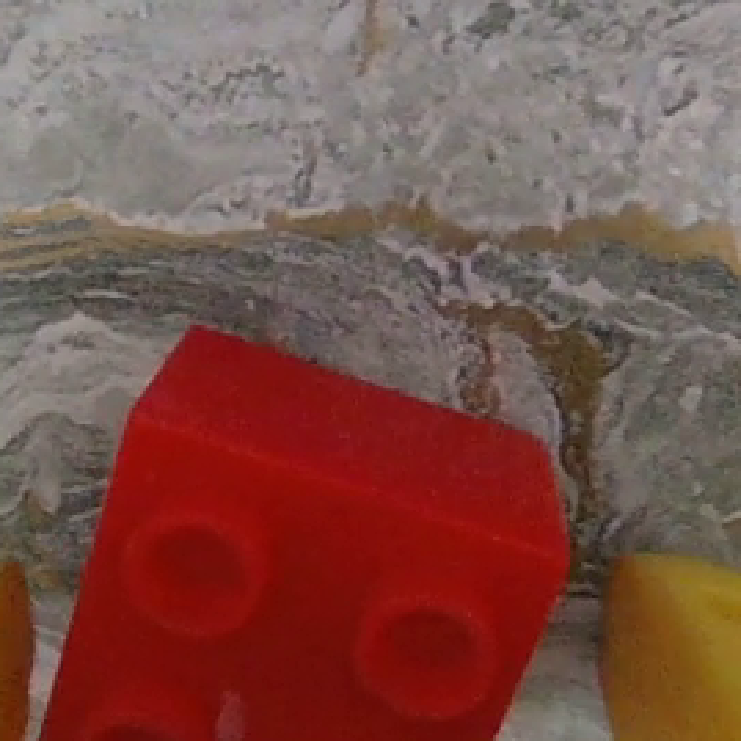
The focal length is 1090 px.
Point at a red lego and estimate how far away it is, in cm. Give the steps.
Position in the image: (304, 607)
Opposite edges: (81, 591), (504, 713)
Size in pixels = sqrt((504 - 81)^2 + (713 - 591)^2) = 440 px
True size ≈ 3.1 cm
Depth = focal length * true size / size in pixels = 1090 * 3.1 / 440 = 7.7 cm
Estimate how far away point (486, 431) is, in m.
0.088
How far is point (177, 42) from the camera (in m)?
0.087
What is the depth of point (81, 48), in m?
0.088
